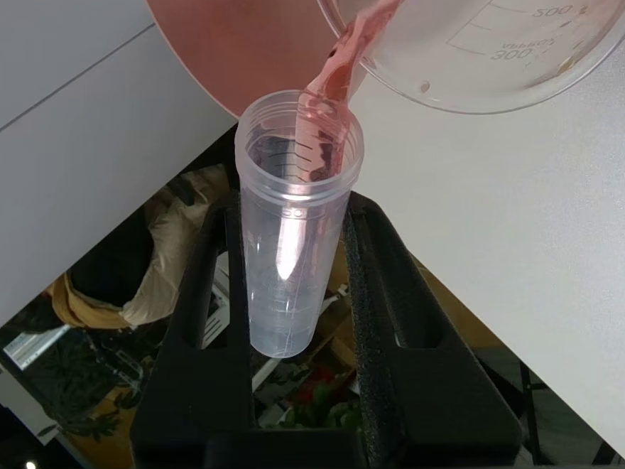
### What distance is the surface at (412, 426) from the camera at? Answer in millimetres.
69 mm

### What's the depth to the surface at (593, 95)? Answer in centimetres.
22.0 cm

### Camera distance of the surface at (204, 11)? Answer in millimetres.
273 mm

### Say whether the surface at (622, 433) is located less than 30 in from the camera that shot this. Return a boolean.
true

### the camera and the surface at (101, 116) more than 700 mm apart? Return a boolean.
false

